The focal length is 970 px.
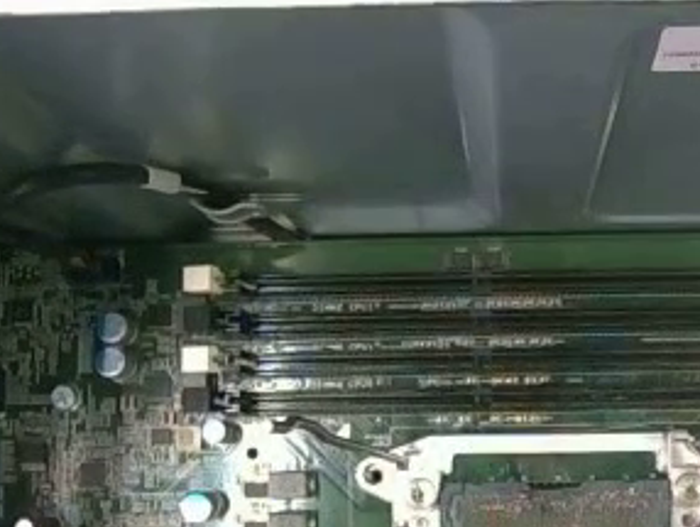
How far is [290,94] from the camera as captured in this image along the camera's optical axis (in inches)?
6.97

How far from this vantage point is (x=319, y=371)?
0.856 feet

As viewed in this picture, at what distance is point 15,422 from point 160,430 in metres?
0.040

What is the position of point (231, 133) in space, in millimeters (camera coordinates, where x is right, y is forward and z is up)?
(-22, 202, 25)

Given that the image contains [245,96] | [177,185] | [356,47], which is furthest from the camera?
[177,185]

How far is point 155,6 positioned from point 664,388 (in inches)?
6.73

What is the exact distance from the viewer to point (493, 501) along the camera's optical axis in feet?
0.800

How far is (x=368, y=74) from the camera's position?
0.547 ft

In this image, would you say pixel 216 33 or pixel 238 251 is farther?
pixel 238 251

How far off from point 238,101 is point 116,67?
23mm

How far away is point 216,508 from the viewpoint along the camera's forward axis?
25.5 centimetres

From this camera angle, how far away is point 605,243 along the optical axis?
254mm

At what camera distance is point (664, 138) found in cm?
19.0

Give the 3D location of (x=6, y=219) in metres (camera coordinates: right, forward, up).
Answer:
(-0.082, 0.255, 0.010)

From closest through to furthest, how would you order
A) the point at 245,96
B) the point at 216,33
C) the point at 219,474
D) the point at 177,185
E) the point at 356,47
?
the point at 216,33
the point at 356,47
the point at 245,96
the point at 177,185
the point at 219,474

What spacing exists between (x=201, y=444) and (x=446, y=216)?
0.089 meters

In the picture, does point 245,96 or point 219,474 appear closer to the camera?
point 245,96

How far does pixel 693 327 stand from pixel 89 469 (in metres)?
0.165

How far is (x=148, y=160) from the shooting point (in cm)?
22.3

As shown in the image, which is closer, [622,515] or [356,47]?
[356,47]

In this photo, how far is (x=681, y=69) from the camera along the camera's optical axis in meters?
0.158

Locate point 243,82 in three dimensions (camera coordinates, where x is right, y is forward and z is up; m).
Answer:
(-0.017, 0.173, 0.030)

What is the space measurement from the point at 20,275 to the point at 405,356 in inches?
4.24
